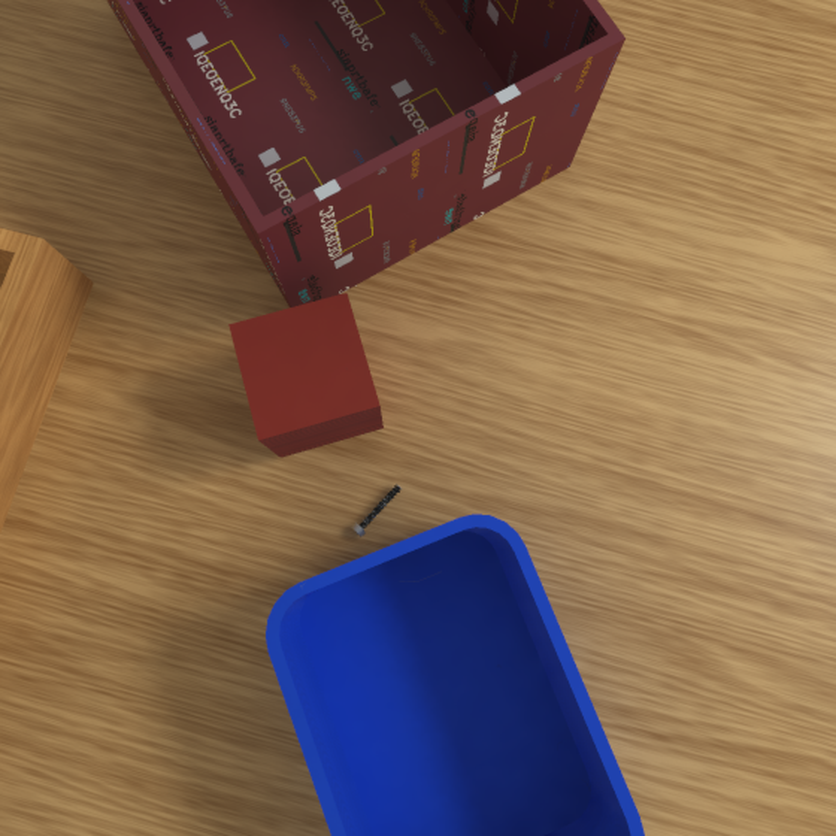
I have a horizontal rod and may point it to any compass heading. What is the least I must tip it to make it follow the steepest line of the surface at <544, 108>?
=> 90 deg.
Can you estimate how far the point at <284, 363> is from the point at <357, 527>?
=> 0.080 m.
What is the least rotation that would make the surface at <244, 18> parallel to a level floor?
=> 0 deg.
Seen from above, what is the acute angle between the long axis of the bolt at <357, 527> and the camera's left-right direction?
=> 47 deg.
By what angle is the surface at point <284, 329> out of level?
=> 0 deg.
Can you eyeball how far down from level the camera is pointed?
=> 79 deg.
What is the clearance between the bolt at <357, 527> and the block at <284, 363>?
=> 0.026 m.
